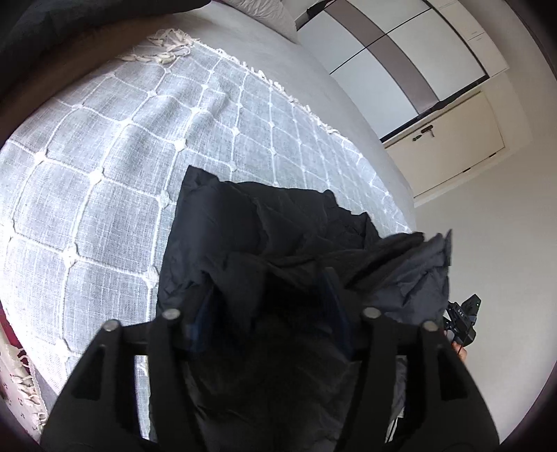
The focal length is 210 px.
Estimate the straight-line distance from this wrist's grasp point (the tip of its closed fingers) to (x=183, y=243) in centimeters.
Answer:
7.0

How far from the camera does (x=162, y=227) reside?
162 mm

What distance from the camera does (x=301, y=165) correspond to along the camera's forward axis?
0.370 metres

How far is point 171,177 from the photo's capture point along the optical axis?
184 mm

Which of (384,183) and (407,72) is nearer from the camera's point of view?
(384,183)

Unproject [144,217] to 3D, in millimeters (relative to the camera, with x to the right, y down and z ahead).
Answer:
(-101, -3, 154)

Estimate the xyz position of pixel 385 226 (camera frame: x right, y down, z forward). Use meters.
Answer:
(0.353, 0.016, 0.591)

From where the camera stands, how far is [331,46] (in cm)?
162.2

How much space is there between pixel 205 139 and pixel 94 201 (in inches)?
5.96

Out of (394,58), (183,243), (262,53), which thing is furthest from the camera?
(394,58)

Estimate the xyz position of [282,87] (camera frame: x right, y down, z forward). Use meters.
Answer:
(0.032, -0.355, 0.488)

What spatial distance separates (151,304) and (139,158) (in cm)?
12.9

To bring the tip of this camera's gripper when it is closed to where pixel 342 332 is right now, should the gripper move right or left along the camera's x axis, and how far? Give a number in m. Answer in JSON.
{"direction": "right", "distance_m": 0.028}

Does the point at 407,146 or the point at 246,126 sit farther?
the point at 407,146

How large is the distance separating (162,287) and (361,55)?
241.6cm

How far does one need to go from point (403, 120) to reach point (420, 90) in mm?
385

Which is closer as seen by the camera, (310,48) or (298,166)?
(298,166)

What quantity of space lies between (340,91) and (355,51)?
41.63 inches

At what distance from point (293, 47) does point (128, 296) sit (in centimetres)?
137.4

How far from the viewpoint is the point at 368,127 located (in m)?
1.186

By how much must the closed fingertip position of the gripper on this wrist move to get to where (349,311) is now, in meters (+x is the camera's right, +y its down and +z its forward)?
(0.032, 0.001, -0.054)

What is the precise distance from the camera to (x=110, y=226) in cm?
13.1

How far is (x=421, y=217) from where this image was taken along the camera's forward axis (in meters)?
2.183

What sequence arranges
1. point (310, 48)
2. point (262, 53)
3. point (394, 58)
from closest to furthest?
point (262, 53)
point (394, 58)
point (310, 48)

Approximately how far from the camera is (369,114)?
1.797 m

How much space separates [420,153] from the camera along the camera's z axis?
204.9cm

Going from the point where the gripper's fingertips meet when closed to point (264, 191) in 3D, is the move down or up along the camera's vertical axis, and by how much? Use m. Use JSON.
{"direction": "up", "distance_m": 0.068}
